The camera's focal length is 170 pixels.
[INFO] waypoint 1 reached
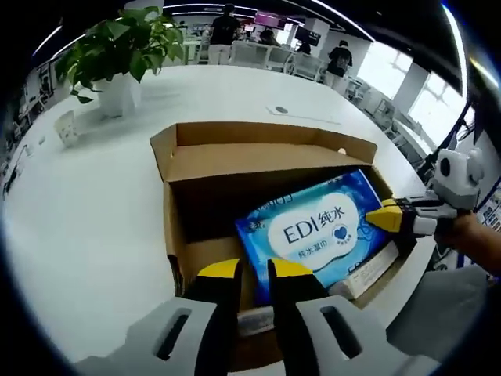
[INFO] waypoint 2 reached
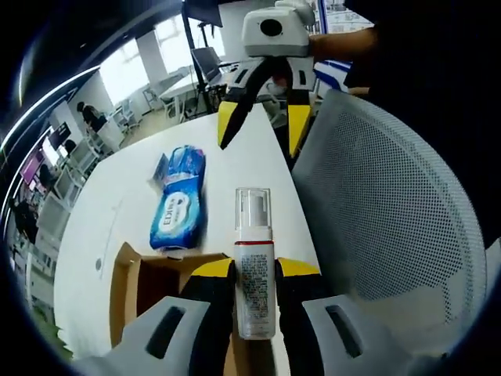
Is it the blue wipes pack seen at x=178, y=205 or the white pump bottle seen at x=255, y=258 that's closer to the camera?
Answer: the white pump bottle
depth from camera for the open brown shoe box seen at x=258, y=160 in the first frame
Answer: 189mm
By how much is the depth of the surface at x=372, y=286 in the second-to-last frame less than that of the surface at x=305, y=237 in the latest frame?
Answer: 162mm
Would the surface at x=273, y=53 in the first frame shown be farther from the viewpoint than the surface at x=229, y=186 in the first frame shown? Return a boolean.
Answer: true
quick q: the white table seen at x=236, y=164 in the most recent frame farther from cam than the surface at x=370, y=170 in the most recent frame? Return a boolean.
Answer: true
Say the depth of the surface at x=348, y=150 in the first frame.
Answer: 272mm
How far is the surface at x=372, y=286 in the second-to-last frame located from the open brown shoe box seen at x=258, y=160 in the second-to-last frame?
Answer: 199mm
